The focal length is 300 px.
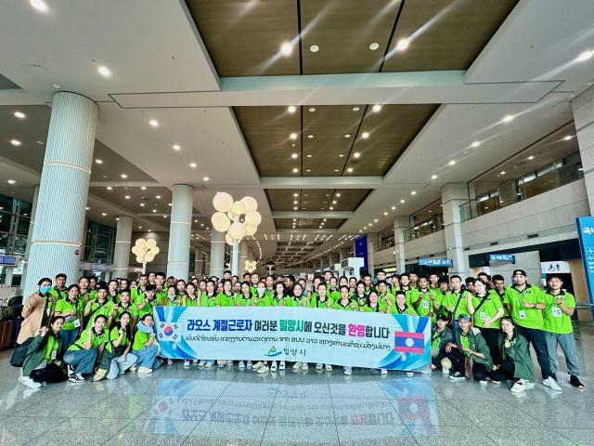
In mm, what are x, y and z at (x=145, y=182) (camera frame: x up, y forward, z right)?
(2197, 16203, -8257)

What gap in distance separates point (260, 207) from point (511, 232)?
14.2 m

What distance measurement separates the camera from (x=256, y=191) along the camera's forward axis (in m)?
17.3

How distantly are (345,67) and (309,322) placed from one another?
21.0 ft

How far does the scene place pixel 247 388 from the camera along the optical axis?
455 centimetres

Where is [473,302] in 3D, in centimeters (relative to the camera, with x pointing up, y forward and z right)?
(-149, 560, 332)

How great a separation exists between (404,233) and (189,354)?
72.8 ft

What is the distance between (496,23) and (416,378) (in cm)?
730

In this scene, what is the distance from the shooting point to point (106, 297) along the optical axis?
6016mm

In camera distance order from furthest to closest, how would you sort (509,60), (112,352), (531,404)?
(509,60) > (112,352) > (531,404)

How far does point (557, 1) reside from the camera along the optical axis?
5.39 m

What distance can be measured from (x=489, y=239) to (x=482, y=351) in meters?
11.1

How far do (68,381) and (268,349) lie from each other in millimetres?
3311

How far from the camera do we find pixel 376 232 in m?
32.6

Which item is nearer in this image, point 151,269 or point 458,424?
point 458,424

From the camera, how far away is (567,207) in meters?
10.1

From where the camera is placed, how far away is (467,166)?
1411 cm

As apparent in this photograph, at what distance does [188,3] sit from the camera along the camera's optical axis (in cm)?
584

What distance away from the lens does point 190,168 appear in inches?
543

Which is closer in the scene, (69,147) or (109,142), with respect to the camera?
(69,147)

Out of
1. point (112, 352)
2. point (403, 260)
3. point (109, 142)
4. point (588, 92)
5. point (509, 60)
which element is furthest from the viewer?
point (403, 260)

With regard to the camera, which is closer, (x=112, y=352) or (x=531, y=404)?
(x=531, y=404)

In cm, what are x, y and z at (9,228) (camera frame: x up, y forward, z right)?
(-31, 1811, -1747)
